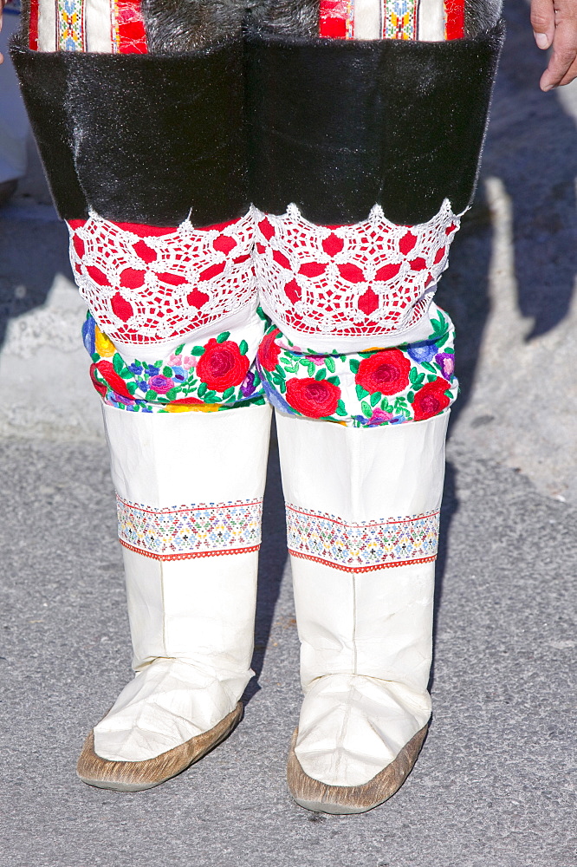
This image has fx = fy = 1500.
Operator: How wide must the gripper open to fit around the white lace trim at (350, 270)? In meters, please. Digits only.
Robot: 0.10
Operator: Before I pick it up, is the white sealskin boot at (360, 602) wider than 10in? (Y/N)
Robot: N
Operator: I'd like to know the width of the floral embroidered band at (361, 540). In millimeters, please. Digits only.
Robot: 51
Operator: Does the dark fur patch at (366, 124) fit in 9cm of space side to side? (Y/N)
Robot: N
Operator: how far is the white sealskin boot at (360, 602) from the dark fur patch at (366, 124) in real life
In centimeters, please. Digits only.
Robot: 49
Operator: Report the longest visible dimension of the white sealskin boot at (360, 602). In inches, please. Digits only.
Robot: 15
